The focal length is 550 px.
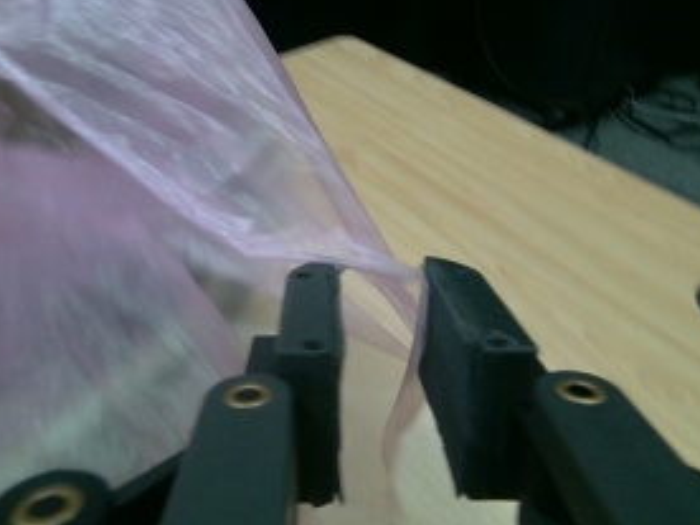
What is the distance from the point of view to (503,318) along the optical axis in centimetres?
8.1

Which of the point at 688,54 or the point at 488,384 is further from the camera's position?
the point at 688,54

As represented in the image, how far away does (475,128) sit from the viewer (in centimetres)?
55.5

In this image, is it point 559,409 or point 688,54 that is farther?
point 688,54

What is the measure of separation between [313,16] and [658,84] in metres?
1.227

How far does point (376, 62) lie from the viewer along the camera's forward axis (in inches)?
26.41

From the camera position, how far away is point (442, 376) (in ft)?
0.287

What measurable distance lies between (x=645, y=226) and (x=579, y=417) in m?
0.432

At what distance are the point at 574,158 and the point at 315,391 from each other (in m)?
0.499

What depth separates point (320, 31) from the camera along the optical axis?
5.210ft

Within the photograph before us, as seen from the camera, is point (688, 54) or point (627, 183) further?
point (688, 54)

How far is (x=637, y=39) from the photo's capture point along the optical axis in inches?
63.68

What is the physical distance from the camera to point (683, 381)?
13.20 inches

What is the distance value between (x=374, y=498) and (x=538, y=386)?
9.47 inches

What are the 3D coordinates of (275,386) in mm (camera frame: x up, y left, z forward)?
(-15, 9, 68)

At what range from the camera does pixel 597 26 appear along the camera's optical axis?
148.9 cm

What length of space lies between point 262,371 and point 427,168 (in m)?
0.445

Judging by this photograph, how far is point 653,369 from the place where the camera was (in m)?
0.341

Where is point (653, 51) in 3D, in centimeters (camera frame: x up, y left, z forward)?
(65.6, -94.2, 173.4)

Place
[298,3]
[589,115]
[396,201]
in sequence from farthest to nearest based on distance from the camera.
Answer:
[589,115] > [298,3] > [396,201]

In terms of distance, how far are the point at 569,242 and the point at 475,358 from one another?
38.8 centimetres

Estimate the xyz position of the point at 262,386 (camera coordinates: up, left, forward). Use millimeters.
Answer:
(-15, 11, 68)

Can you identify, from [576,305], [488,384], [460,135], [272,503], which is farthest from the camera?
[460,135]
